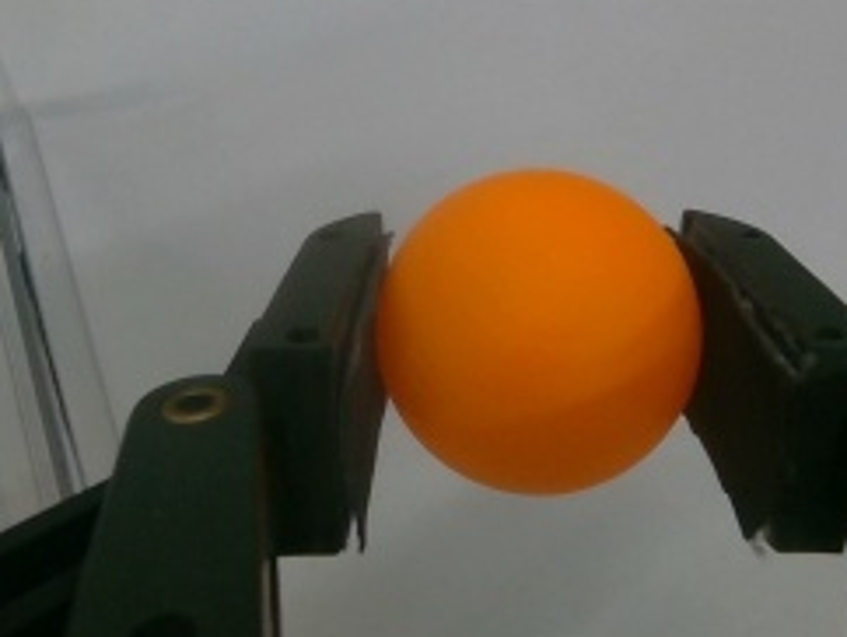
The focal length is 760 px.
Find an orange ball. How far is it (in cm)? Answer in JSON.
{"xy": [537, 309], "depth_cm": 7.3}
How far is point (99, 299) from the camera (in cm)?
19.9
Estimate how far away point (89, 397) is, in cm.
18.6
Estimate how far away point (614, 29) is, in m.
0.286
